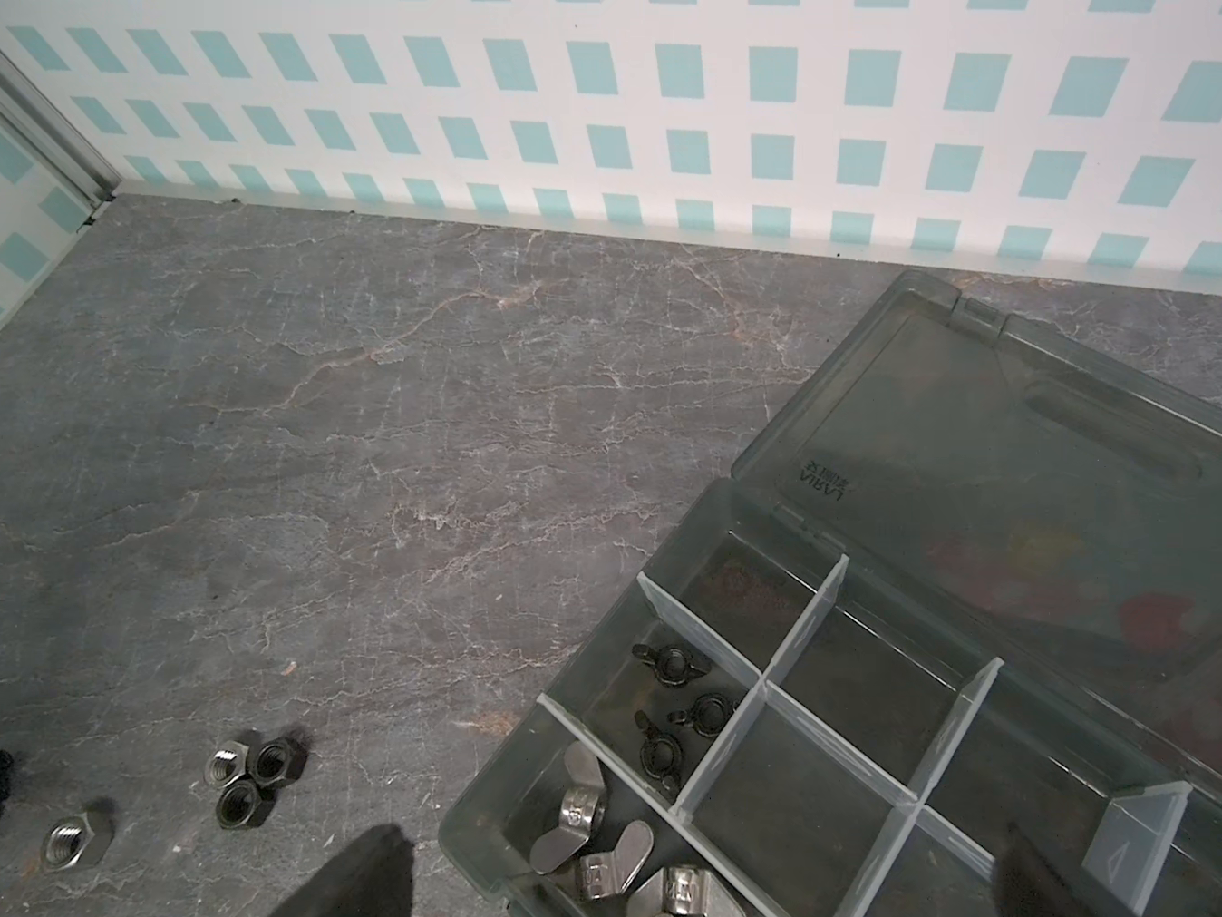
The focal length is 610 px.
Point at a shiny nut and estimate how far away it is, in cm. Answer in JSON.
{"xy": [79, 836], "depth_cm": 30.6}
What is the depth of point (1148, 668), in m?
0.29
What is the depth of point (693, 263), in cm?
44.4
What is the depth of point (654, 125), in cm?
43.4
